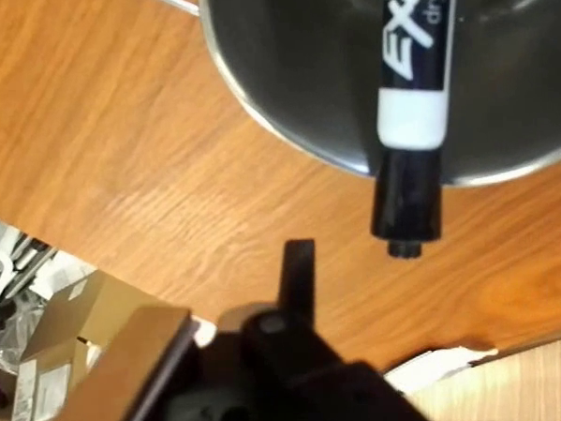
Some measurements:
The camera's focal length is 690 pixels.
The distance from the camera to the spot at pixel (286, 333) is 117 mm.
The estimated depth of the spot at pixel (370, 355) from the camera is 410 mm.
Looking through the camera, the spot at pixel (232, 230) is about 341 mm away.
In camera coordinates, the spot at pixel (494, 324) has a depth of 352 mm.
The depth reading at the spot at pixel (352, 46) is 211 mm.
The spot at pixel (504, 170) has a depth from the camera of 170 mm.
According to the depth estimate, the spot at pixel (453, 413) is 380 mm from the camera.
